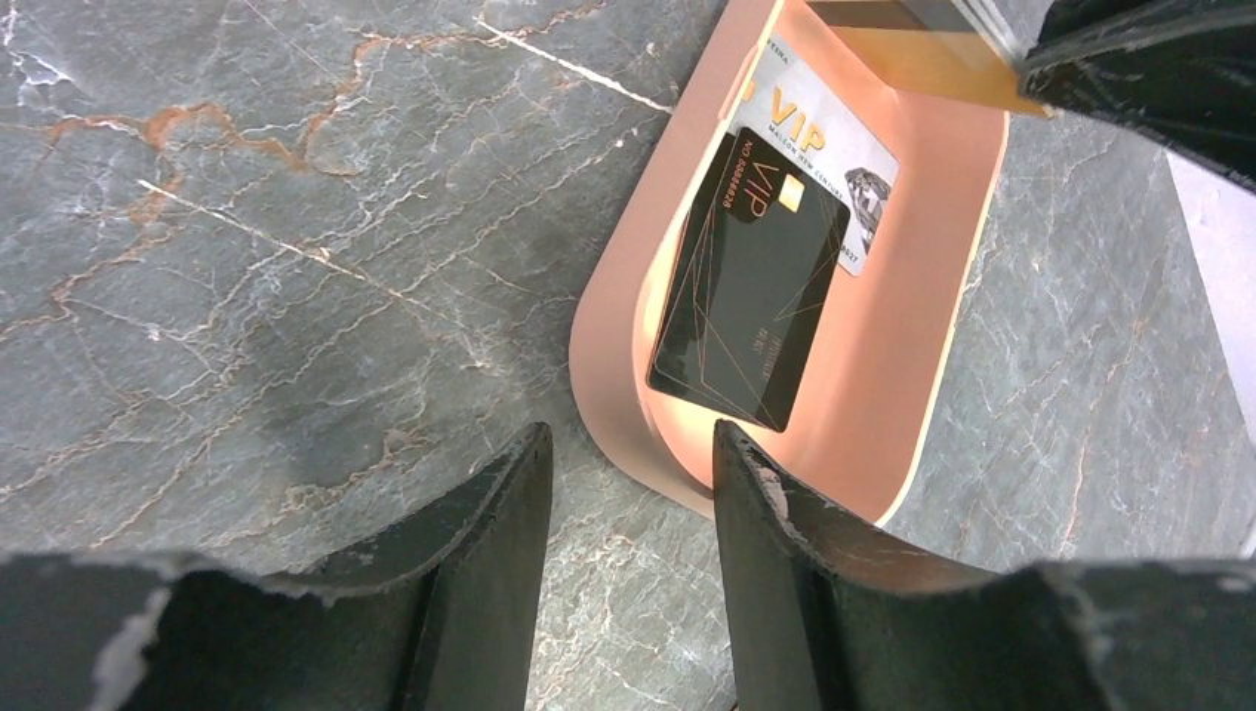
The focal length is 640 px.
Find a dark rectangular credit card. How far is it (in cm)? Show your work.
Location: (765, 225)
Edge pixels: (710, 408), (786, 158)
Apparent size = sqrt((786 - 710)^2 + (408 - 158)^2) = 261 px
Actual size ≈ 8.6 cm
Distance from the camera = focal length * actual size / apparent size = 640 * 8.6 / 261 = 21.1 cm
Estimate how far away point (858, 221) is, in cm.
22.6
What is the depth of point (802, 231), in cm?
21.2
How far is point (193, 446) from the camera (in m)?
0.13
